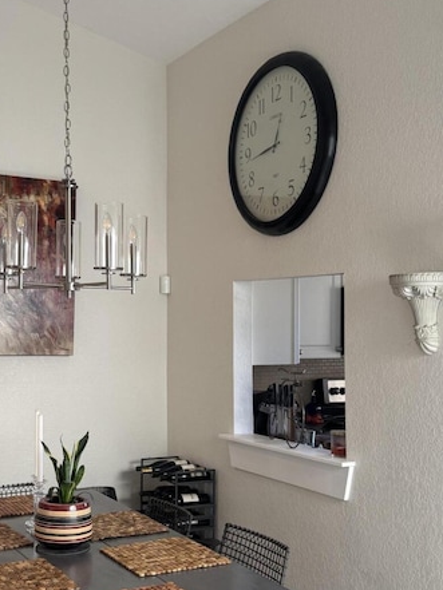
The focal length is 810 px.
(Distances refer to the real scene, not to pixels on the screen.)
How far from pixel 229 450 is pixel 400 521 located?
122 centimetres

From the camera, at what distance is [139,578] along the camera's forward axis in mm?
2417

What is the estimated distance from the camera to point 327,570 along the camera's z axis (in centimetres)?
331

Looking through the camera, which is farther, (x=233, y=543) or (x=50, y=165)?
(x=50, y=165)

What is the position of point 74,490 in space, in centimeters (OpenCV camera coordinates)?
(-50, 66, 269)

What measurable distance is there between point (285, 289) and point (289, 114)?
125cm

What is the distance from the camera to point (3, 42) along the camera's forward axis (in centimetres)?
420

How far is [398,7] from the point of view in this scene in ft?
9.91

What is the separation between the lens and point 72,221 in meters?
2.82

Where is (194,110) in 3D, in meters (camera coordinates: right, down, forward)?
(-0.15, -0.99, 4.39)

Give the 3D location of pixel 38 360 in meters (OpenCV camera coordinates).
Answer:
(-0.97, 0.35, 4.23)

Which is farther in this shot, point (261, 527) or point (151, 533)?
point (261, 527)

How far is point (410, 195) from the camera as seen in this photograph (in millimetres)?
2937

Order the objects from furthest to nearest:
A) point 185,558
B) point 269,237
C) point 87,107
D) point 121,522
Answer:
point 87,107
point 269,237
point 121,522
point 185,558

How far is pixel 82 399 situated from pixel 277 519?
51.7 inches

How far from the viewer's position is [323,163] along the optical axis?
10.9ft

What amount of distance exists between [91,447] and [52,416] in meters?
0.29

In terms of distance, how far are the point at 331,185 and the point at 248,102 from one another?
0.78 metres

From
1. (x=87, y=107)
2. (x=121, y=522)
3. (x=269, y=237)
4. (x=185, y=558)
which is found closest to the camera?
(x=185, y=558)

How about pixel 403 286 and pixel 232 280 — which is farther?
pixel 232 280

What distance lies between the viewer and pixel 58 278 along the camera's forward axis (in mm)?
4094

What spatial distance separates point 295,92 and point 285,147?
0.23 meters

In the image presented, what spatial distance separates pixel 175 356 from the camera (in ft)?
14.9
